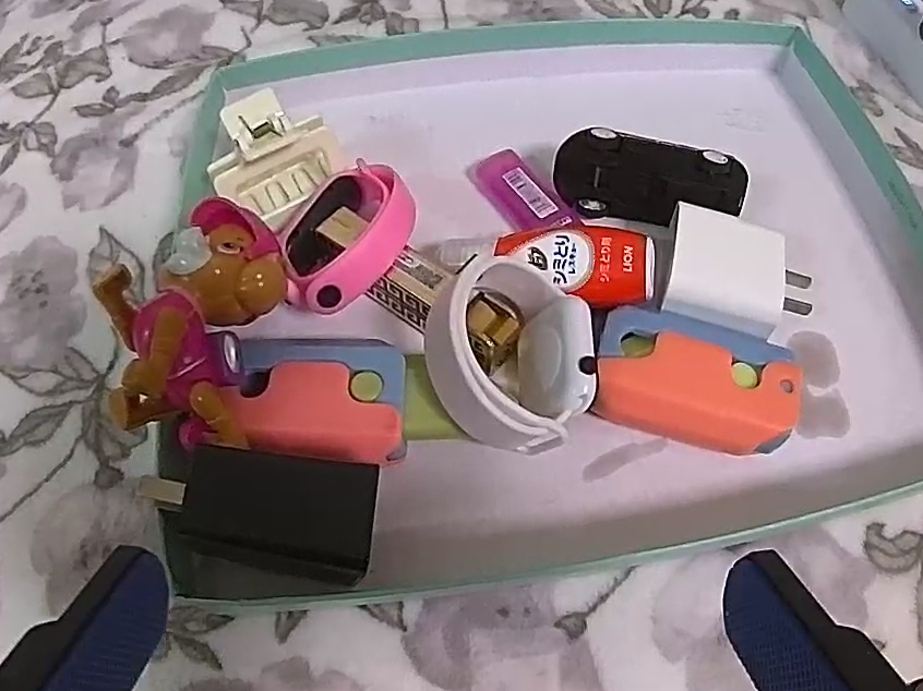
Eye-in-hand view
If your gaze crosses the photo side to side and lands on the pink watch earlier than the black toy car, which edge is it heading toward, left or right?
Right.
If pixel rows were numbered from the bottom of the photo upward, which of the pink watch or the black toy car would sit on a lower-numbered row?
The pink watch.
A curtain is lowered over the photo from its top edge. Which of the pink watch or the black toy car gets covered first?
The black toy car.
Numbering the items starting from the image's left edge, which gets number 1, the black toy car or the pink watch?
The pink watch.
